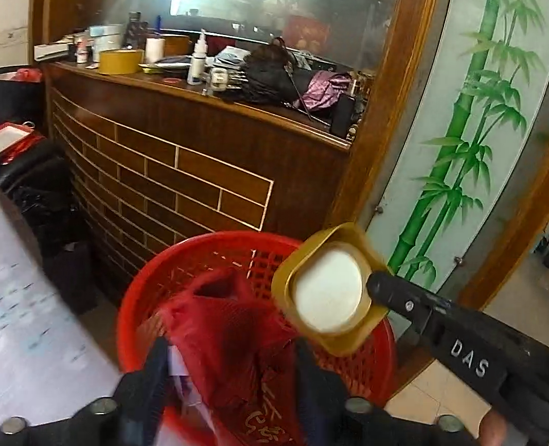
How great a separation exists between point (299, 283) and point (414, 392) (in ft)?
3.867

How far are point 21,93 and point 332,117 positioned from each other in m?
1.145

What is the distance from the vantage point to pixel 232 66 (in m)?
0.505

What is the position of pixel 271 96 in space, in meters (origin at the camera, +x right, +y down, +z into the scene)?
(0.000, -0.205, 0.484)

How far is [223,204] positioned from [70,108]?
620 mm

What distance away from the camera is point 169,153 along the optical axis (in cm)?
60.1

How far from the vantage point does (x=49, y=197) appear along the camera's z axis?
0.816 m

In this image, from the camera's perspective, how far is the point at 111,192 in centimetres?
76.8

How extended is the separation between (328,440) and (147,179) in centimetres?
69.3

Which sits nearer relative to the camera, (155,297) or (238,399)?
(238,399)

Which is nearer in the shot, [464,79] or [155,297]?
[155,297]

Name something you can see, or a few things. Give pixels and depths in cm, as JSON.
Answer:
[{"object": "crumpled red foil wrapper", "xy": [234, 363], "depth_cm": 9.0}, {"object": "red plastic lattice basket", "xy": [381, 361], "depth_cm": 22.1}]

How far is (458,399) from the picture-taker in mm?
1037

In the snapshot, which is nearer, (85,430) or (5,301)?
(85,430)

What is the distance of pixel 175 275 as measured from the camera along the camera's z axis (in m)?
0.254

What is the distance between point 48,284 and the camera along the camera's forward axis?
23.4 cm

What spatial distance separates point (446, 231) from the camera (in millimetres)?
535

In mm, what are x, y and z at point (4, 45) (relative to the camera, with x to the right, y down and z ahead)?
(-1266, -966, 951)
